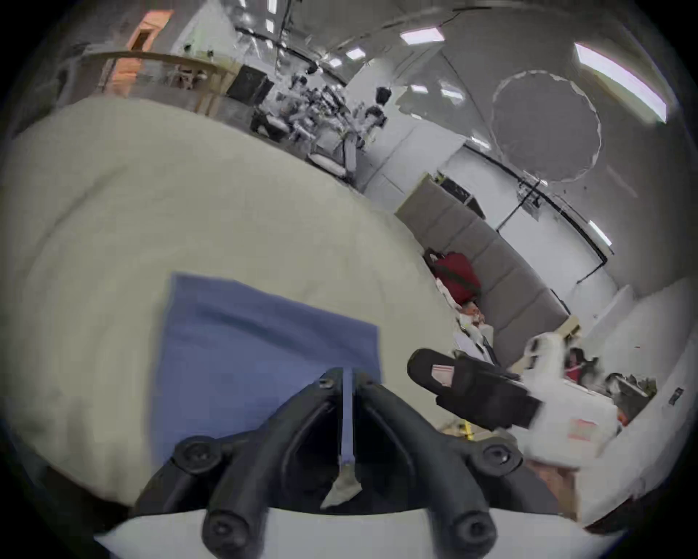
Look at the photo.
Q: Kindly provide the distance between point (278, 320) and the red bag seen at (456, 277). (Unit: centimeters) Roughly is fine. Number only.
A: 76
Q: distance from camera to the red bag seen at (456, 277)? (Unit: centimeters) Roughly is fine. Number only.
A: 77
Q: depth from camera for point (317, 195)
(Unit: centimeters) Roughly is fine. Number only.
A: 63
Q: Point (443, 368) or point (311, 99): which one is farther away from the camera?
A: point (311, 99)
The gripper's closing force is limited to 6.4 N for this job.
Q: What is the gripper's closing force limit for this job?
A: The closing force limit is 6.4 N.
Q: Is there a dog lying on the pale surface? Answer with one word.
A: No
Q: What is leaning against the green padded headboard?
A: The padded headboard is grey, not green
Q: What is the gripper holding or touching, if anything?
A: The edge of a blue cloth
